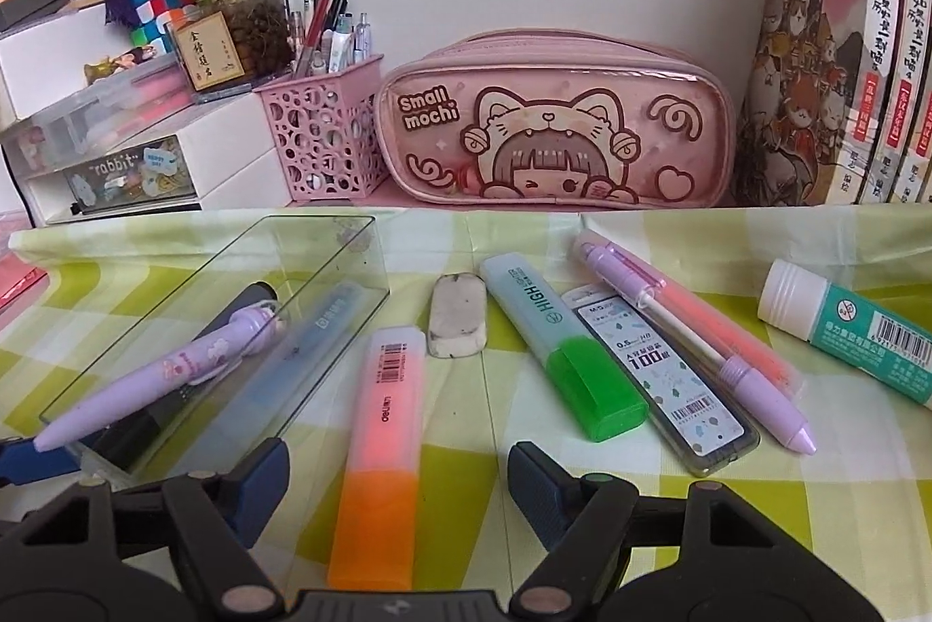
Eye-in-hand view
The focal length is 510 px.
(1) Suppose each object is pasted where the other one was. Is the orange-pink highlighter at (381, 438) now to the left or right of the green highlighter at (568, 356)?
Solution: right
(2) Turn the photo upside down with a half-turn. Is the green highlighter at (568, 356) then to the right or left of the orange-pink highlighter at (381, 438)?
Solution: left
